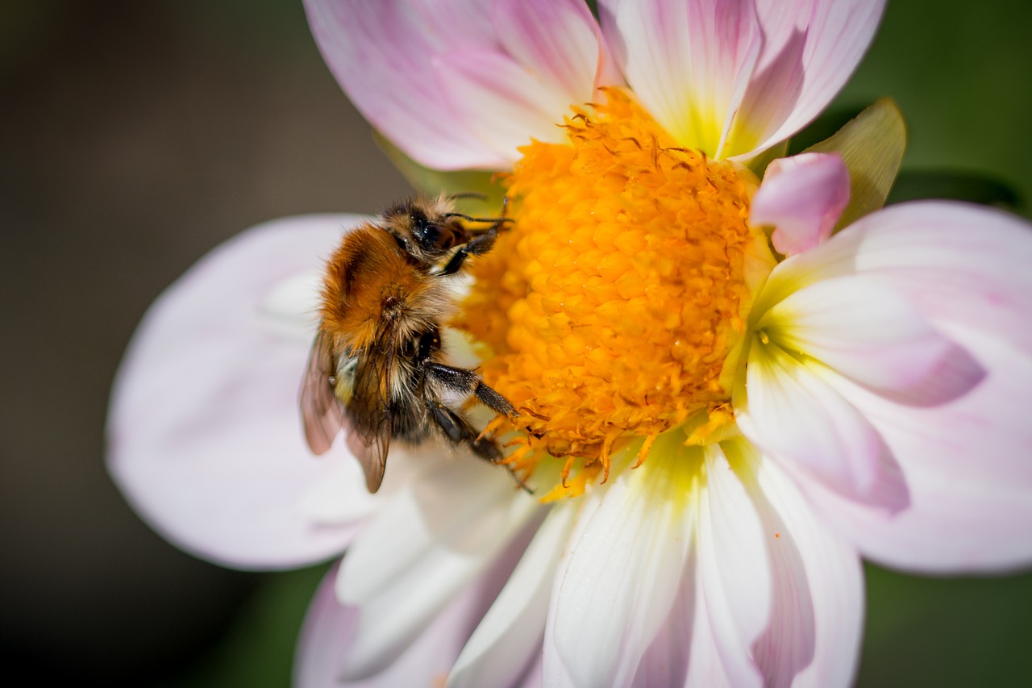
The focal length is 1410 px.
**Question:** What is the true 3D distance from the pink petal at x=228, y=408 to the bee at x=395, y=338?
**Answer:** It's about 15 millimeters.

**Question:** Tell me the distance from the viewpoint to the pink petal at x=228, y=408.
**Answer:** The pink petal at x=228, y=408 sits about 71 millimeters away.

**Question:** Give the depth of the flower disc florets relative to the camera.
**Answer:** 58 millimeters from the camera.

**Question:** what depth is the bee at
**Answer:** The depth is 60 millimeters.

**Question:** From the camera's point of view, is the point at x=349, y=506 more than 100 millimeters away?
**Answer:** No.

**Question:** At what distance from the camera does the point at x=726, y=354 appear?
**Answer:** Roughly 56 millimeters from the viewpoint.

